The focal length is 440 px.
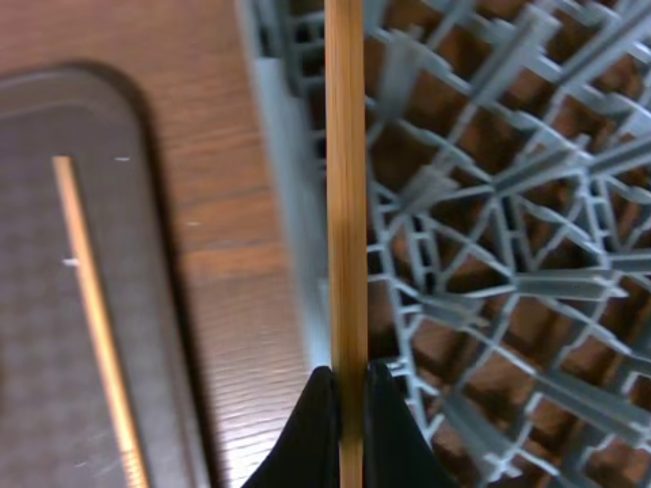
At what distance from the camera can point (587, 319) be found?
9.18 inches

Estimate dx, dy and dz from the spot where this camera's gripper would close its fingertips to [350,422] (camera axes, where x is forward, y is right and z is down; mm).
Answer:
(-8, 2, 1)

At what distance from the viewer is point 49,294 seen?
0.821ft

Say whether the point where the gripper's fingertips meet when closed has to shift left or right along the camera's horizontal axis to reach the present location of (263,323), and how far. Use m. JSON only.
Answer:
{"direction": "left", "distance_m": 0.038}

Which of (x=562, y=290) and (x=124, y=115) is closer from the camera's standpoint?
(x=562, y=290)

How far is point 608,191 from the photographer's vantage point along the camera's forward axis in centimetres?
23.6

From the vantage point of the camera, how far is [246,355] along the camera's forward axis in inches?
9.77

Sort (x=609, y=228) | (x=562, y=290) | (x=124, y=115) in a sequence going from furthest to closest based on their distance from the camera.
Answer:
(x=124, y=115) → (x=609, y=228) → (x=562, y=290)

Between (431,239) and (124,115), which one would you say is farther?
(124,115)

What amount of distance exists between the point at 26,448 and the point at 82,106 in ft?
0.630

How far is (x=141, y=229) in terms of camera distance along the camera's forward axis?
9.86 inches

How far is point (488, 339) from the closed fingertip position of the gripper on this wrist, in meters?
0.153

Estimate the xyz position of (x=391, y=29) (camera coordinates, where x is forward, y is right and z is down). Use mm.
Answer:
(253, 38, -125)

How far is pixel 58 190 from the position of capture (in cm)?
25.3

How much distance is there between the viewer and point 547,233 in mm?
238

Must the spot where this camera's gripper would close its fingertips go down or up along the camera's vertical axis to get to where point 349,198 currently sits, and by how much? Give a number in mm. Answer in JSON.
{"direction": "up", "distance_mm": 44}

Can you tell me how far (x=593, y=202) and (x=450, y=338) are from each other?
107mm

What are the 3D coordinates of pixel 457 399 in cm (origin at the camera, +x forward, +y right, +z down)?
(23.3, 7.1, 8.3)

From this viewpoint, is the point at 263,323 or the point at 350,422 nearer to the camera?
the point at 350,422

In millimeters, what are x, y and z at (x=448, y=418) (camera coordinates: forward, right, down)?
(224, 63, 90)

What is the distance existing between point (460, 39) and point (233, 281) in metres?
0.192

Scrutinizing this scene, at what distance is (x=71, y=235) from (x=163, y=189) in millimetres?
57

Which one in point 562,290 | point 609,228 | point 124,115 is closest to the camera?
point 562,290

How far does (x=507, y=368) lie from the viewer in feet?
0.792

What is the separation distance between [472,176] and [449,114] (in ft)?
0.129

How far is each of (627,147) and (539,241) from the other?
6.3 centimetres

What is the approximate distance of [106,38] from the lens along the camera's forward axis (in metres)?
0.264
